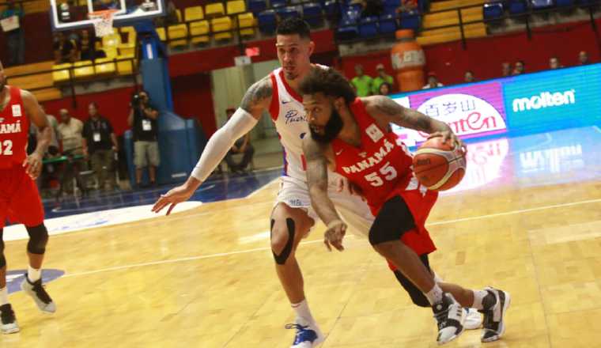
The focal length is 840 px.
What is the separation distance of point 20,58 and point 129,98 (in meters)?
4.34

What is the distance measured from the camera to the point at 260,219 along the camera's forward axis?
10.4 metres

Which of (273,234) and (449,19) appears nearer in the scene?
(273,234)

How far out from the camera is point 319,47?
2156cm

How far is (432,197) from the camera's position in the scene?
4133 mm

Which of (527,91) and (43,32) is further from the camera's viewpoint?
(43,32)

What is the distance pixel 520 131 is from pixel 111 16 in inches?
322

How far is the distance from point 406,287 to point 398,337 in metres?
0.43

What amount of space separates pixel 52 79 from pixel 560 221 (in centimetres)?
1774

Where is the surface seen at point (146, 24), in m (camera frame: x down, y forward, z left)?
(-3.05, 17.23, 3.15)

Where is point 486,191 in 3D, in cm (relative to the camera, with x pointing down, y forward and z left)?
(20, 962, -213)

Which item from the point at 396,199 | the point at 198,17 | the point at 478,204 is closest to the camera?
the point at 396,199

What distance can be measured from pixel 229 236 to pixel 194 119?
927 cm

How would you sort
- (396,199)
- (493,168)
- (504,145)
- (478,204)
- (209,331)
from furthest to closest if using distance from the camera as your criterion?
(504,145) → (493,168) → (478,204) → (209,331) → (396,199)

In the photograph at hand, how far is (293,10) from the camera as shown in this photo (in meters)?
21.6

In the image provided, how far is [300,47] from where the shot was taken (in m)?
4.57

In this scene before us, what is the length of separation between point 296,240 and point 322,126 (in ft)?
2.72

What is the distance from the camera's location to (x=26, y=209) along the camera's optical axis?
245 inches

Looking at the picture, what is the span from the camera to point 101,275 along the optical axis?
794 centimetres

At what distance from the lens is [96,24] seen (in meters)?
15.8

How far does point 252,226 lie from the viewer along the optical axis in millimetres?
9828

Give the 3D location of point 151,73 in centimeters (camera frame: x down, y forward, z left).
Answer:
(-212, 1784, 316)

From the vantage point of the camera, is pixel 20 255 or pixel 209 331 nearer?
pixel 209 331
